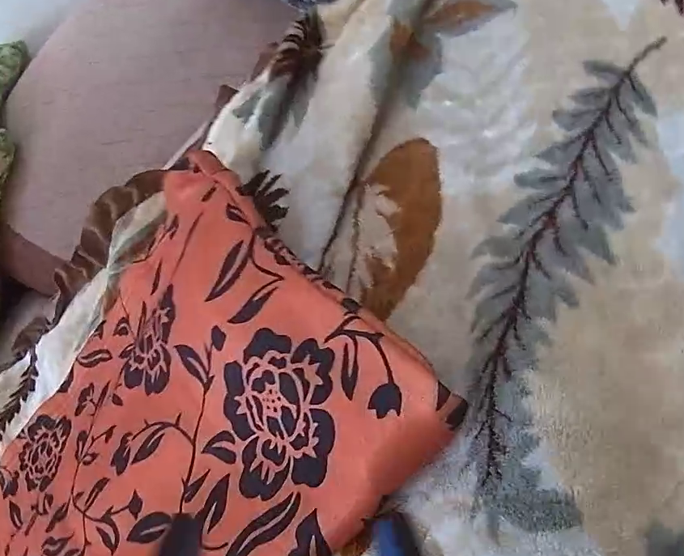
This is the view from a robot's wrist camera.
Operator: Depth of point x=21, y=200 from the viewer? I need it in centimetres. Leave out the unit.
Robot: 53.4
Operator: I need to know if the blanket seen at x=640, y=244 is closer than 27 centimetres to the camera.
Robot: Yes.
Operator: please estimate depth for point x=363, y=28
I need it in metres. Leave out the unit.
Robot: 0.365
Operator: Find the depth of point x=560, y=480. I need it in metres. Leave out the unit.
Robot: 0.135
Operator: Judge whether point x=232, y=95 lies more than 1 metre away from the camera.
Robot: No.
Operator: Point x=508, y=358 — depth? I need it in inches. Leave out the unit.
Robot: 6.9
